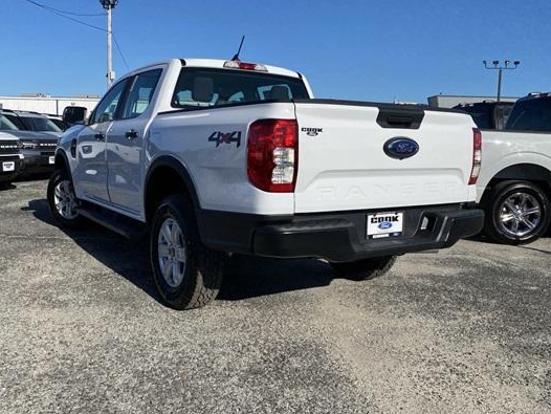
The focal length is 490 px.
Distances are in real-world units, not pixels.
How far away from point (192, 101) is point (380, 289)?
7.62 feet

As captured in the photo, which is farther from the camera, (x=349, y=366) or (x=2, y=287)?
(x=2, y=287)

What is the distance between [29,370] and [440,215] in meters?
2.72

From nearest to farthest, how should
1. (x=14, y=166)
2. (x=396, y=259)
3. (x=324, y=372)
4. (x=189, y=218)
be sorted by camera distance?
(x=324, y=372) → (x=189, y=218) → (x=396, y=259) → (x=14, y=166)

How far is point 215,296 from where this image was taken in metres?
3.49

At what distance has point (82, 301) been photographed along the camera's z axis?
3.74 m

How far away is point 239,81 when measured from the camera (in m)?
4.57

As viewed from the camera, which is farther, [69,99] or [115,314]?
[69,99]

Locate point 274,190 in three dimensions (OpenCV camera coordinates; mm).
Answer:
(-4, -95, 2757)

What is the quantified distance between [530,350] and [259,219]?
197cm

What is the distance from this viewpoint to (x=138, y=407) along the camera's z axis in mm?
2377

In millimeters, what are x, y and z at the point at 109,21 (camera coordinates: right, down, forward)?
(-9845, -10995, 28539)

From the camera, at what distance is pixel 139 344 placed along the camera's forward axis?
3.04 metres

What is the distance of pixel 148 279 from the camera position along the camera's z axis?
14.3ft

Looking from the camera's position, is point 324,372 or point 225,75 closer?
point 324,372

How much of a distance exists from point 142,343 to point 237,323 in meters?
0.67

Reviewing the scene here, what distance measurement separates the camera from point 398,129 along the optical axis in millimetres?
3182

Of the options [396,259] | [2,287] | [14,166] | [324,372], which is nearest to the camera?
[324,372]

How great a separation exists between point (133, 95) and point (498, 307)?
3.72m

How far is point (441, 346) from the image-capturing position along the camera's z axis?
3.21 m

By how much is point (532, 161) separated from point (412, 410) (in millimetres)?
4645

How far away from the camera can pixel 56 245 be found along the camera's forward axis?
215 inches

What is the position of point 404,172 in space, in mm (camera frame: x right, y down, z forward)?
(848, -228, 3252)
